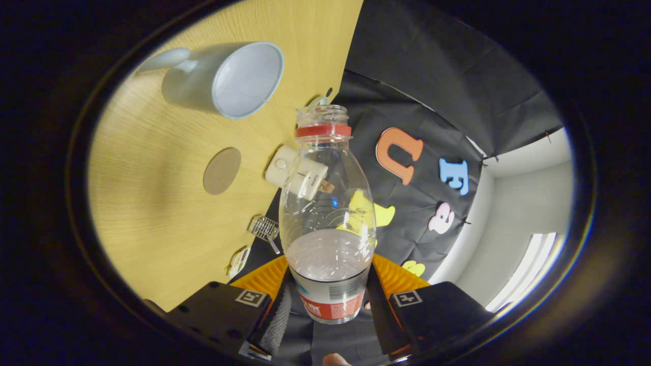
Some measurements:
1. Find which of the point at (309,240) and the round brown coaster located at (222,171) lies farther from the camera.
the round brown coaster located at (222,171)
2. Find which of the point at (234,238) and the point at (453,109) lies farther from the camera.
the point at (453,109)
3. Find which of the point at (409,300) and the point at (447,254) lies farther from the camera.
the point at (447,254)
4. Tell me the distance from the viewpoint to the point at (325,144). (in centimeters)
9.1 centimeters
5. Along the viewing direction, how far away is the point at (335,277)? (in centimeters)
9.1 centimeters
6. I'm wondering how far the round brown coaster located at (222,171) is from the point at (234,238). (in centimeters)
32.7 centimeters
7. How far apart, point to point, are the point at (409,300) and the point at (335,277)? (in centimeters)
4.9 centimeters
